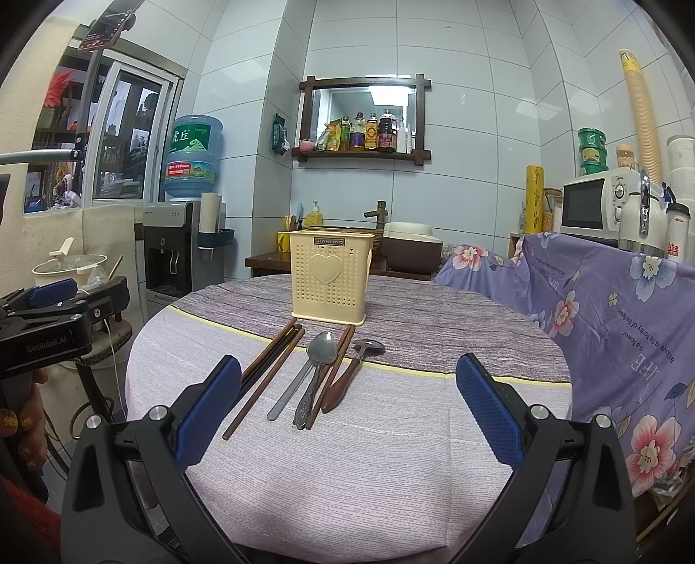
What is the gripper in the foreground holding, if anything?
The gripper is open and isn't holding anything.

What is the direct line distance between the wooden-handled spoon @ (354, 369) and the counter @ (391, 456)? Roughly is fine.
13 centimeters

The counter @ (391, 456) — depth? Roughly is fine.
18 centimeters

How far does the spot at (203, 79) lie from the point of view of this shot? Roughly is fine.
104 centimeters

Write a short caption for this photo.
Spoons and chopsticks lie on a cloth-covered round table in a tiled kitchen, seen between the jaws of a gripper.

How far away does the spot at (382, 403) sit from the point where this was shot? Roughly is fine.
25 centimeters

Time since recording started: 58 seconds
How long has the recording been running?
The recording has been running for 58 seconds.

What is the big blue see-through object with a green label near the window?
A water cooler bottle

